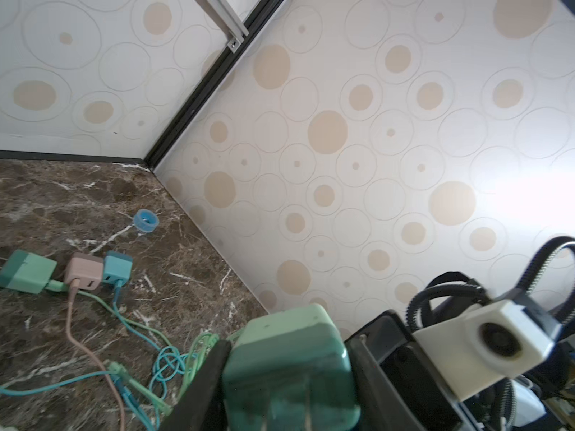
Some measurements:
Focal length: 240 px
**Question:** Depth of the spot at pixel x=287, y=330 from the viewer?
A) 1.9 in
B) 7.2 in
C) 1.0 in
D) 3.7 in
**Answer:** D)

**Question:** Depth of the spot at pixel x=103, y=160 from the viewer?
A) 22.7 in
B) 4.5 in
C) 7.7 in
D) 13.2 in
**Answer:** A)

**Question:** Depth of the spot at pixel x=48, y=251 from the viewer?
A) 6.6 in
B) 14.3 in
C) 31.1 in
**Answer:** B)

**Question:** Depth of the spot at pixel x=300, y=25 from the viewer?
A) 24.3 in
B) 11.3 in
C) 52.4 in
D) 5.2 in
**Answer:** A)

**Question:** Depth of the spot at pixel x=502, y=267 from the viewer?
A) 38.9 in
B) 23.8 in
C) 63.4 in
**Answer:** B)

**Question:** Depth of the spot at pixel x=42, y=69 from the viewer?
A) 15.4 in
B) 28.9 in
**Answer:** A)

